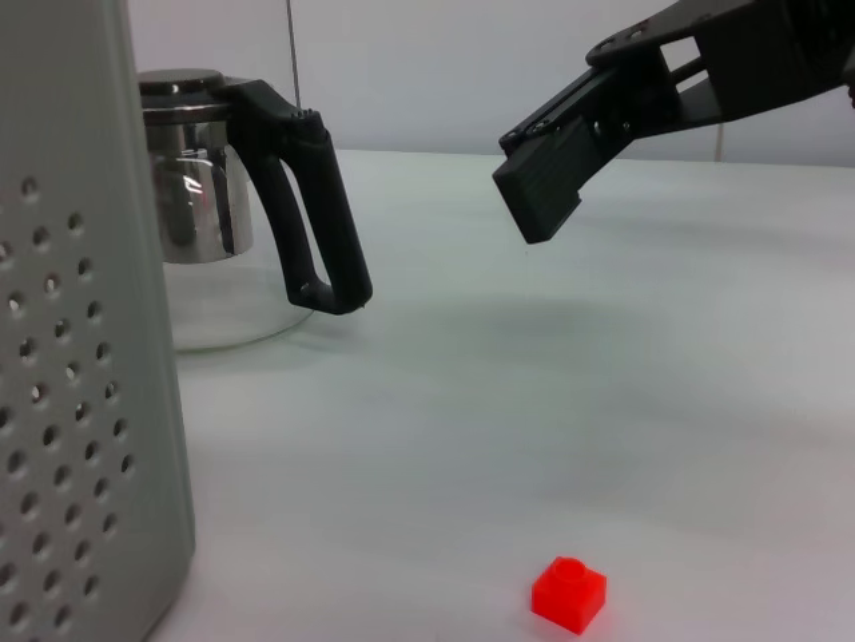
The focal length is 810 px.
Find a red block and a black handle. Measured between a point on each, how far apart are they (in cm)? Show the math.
Red block: pixel (569, 591), depth: about 22.7 cm
Black handle: pixel (323, 201), depth: about 35.6 cm
Offset across the image: about 15.3 cm
Depth offset = 35.6 - 22.7 = 12.9 cm
Total distance = sqrt(offset across the image^2 + depth offset^2) = sqrt(15.3^2 + 12.9^2) = 20.0 cm
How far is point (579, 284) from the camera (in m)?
0.456
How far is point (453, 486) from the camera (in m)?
0.289
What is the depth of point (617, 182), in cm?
64.5
